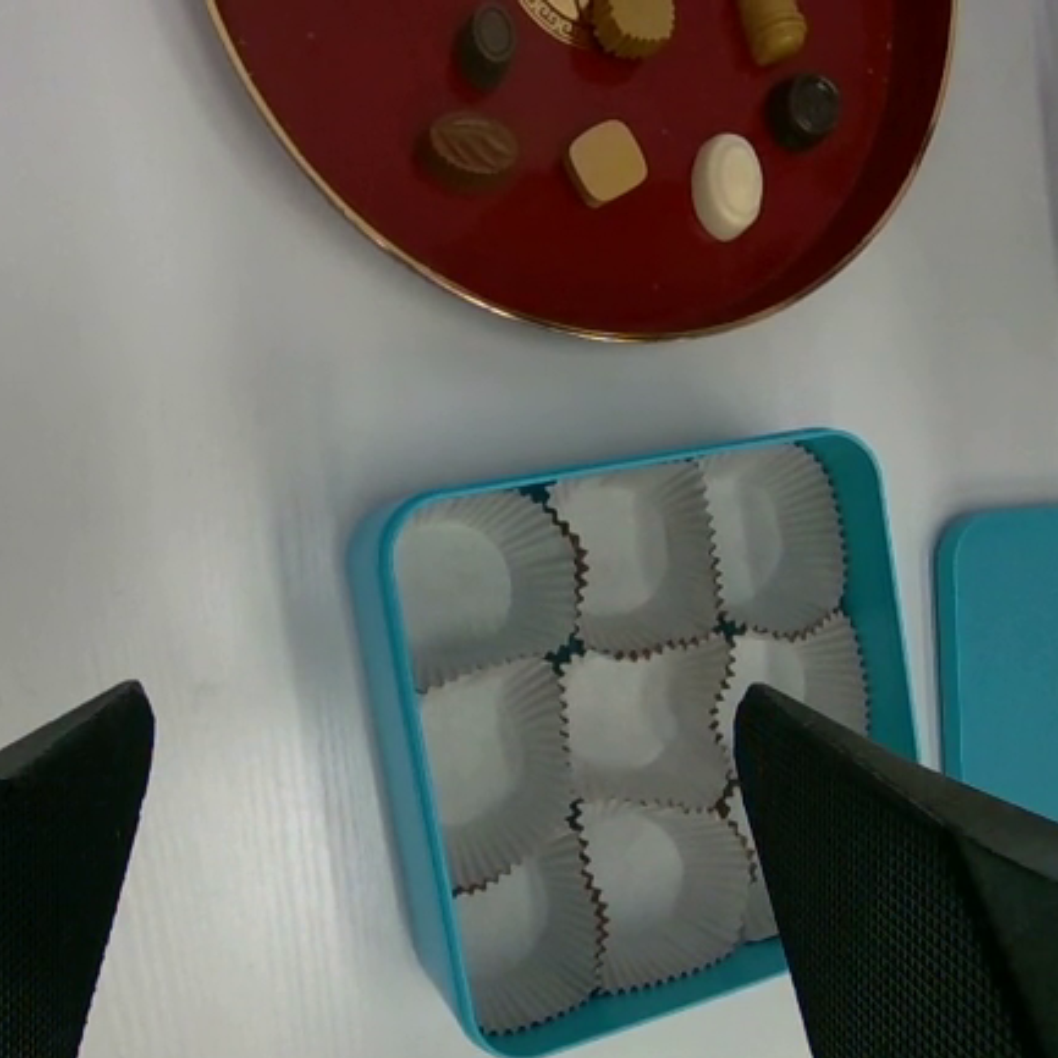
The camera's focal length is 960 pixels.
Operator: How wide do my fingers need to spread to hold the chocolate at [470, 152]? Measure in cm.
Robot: 3.4 centimeters
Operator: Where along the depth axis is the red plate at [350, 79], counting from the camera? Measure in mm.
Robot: 328 millimeters
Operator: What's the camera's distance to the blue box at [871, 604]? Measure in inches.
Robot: 14.1 inches
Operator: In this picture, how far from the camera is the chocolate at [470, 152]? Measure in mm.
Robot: 330 millimeters
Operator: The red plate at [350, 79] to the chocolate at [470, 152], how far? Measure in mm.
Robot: 48 millimeters
